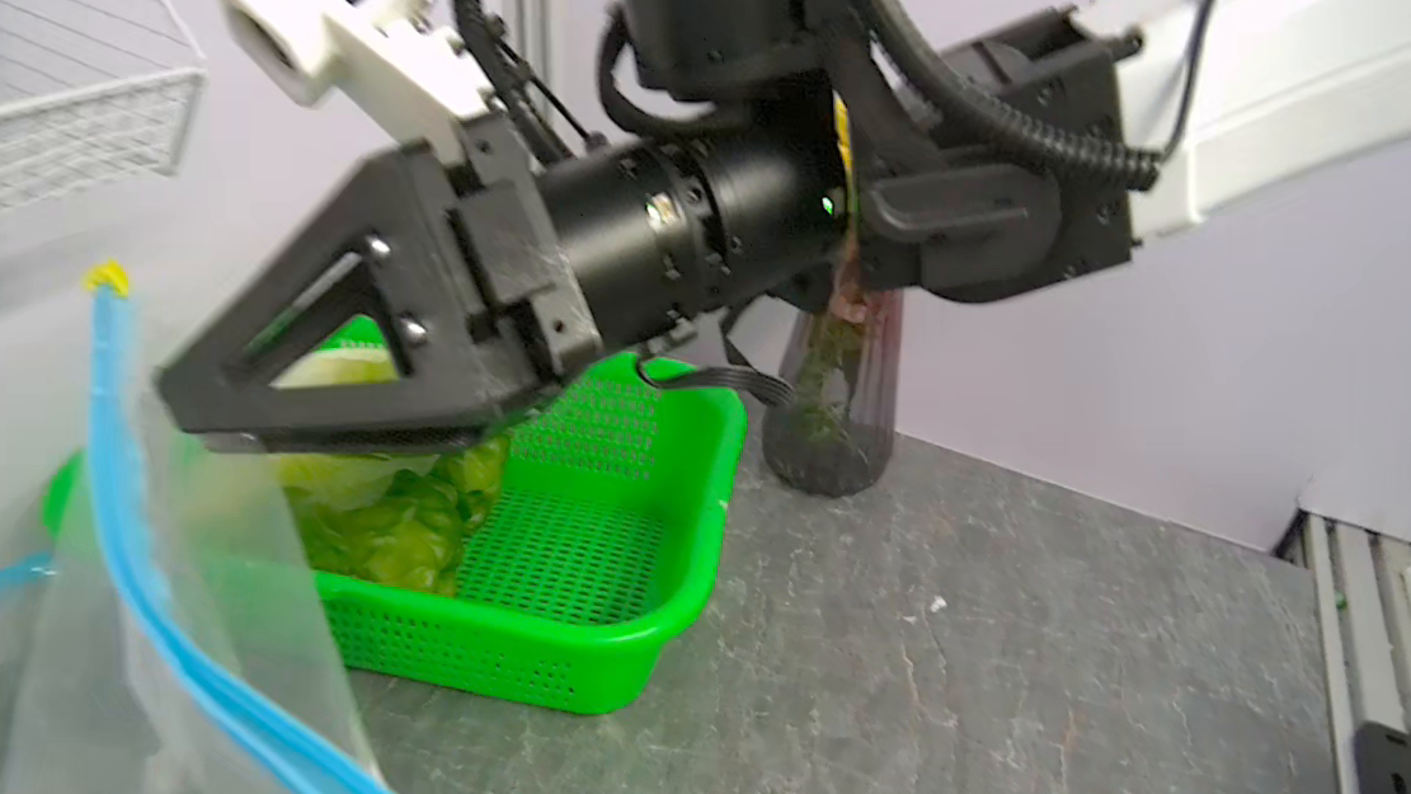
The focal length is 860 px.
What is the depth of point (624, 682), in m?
0.464
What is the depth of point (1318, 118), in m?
0.216
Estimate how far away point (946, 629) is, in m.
0.565
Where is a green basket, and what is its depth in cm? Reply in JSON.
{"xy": [584, 582], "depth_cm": 57.3}
